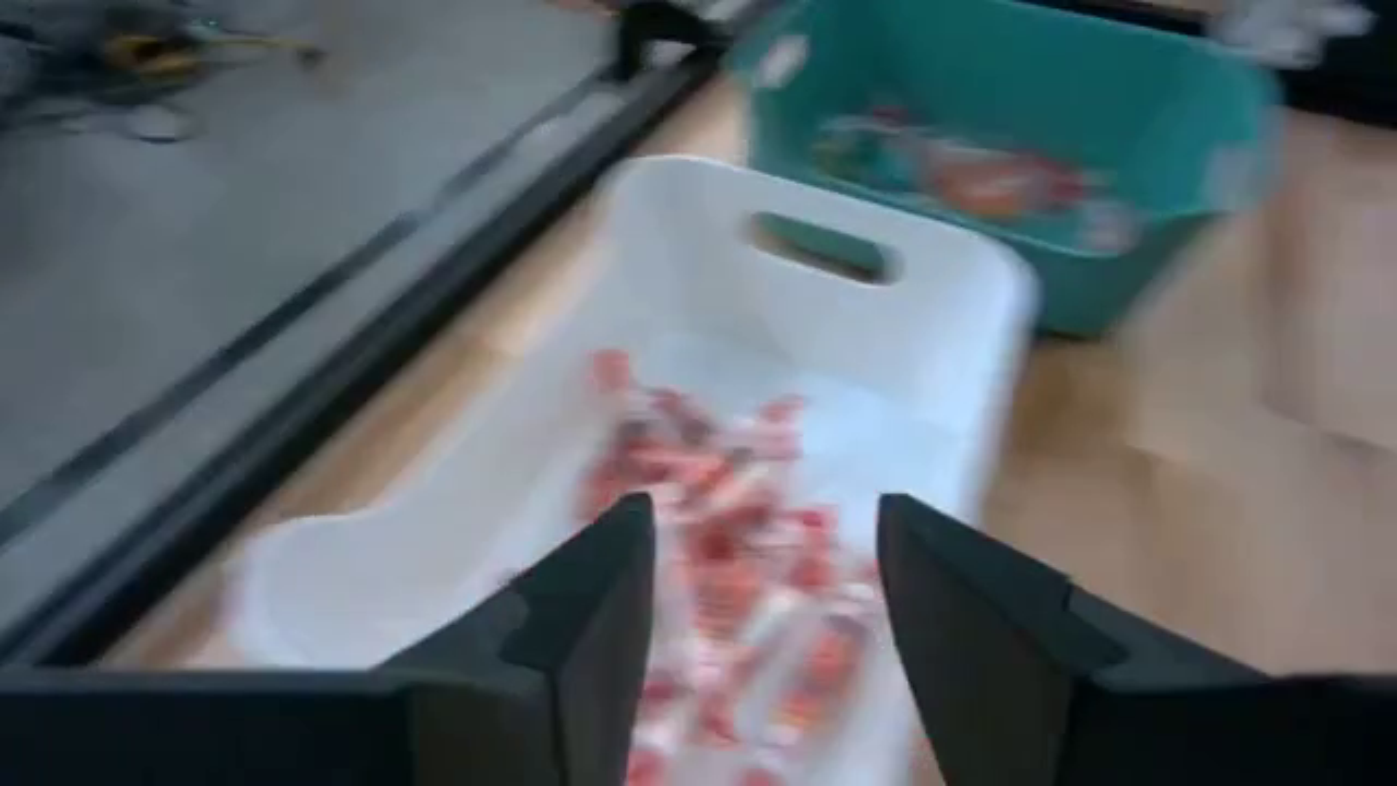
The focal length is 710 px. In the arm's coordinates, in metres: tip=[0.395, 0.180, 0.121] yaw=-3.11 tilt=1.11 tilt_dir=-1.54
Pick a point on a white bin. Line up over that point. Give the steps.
White bin: pixel (745, 328)
Going straight down, the gripper lands at: (743, 758)
Offset right in the image ≈ 0.005 m
Offset up in the image ≈ 0.150 m
Image right, in the arm's axes = (cos(yaw), sin(yaw)) = (cos(-3.11), sin(-3.11)) = (-1.000, -0.032)
Image up, in the arm's axes = (-sin(yaw), cos(yaw)) = (0.032, -1.000)
Move = offset right × image right + offset up × image up = 0.005 × (-1.000, -0.032) + 0.150 × (0.032, -1.000) = (0.000, -0.150) m
Target = tip + move = (0.395, 0.180) + (0.000, -0.150) = (0.395, 0.030) m
Length of the move = √(0.000² + (-0.150)²) = 0.150 m
Lined up to begin with (within 0.02 m)? 0.150 ≥ 0.02, so no
